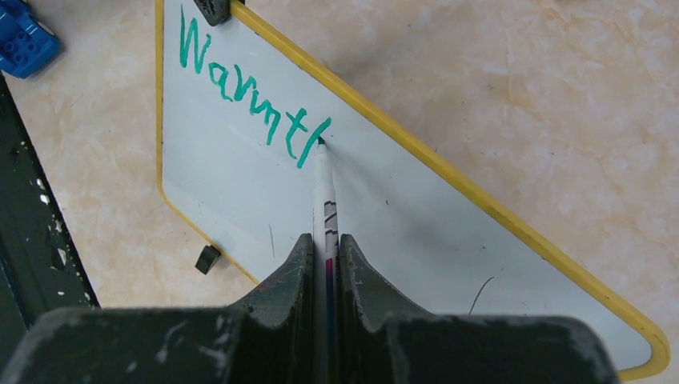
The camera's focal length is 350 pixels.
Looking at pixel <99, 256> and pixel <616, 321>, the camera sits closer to pixel <616, 321>.
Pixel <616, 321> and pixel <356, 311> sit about 15cm from each other.
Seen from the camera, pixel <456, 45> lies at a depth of 34cm.
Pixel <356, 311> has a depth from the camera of 7cm.
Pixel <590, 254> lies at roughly 32cm from the camera.
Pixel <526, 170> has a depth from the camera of 33cm.
